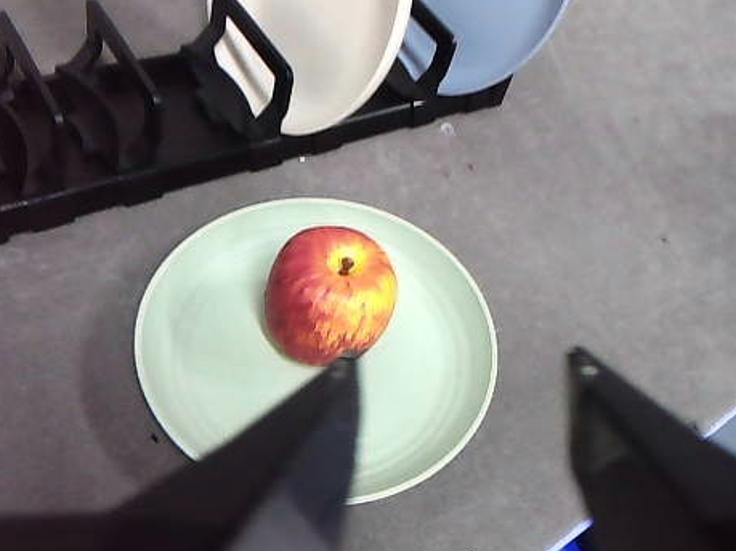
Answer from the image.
(1) If only the apple can be moved, which way, right or left, should it go in the camera image to line up with the gripper?
Solution: Right
(2) If you faced the camera, which of your ears, right or left, would be farther from the green plate at (212, 369)?
Solution: Left
(3) If this photo were printed mirror-reversed across a two-page spread, which page would the green plate at (212, 369) be on, left or right?
Solution: Right
(4) Gripper's trailing side when heading for the apple, camera view: left or right?
Solution: Right
